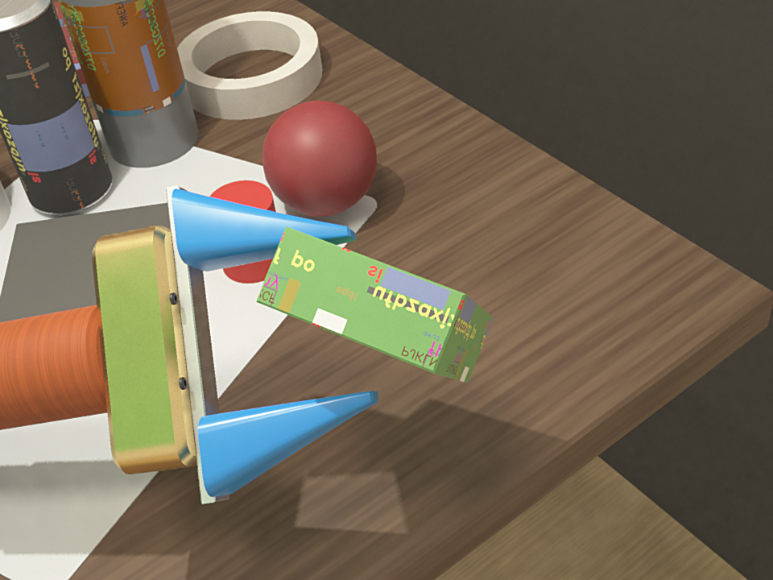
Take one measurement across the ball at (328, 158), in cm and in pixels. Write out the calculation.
Real size ≈ 6.5 cm
Endpoints: (262, 158), (376, 158)
Size in pixels = 376 - 262 = 114 px
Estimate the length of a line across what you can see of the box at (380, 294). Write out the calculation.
Real size ≈ 2.9 cm
Endpoints: (361, 343), (392, 267)
Size in pixels = √((392 - 361)² + (343 - 267)²) = 82 px
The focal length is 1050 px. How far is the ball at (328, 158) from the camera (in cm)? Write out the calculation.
Distance from the camera = focal length × real size / size in pixels = 1050 × 6.5 / 114 = 59.9 cm
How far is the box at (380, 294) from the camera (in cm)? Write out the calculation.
Distance from the camera = focal length × real size / size in pixels = 1050 × 2.9 / 82 = 37.1 cm
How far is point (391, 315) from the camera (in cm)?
37.0
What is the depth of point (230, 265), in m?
0.439
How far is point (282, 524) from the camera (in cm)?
47.4
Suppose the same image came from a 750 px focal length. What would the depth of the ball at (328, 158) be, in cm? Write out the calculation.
Distance from the camera = focal length × real size / size in pixels = 750 × 6.5 / 114 = 42.8 cm
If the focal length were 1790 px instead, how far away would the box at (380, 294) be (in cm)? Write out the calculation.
Distance from the camera = focal length × real size / size in pixels = 1790 × 2.9 / 82 = 63.3 cm
